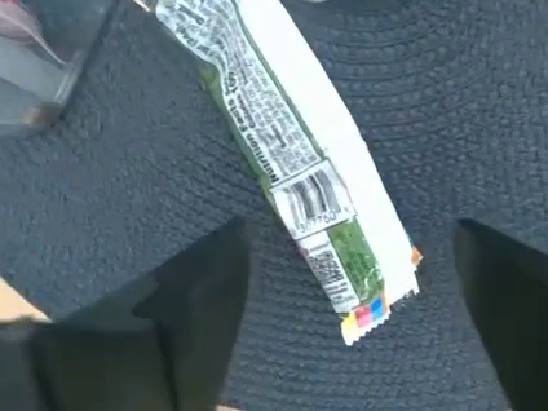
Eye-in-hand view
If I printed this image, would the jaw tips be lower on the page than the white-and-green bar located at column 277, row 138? Yes.
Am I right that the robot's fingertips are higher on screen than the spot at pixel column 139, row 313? Yes.
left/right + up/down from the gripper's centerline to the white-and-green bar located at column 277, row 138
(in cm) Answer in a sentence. Move 2 cm left and 2 cm up.
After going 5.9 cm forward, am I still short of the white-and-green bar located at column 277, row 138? No
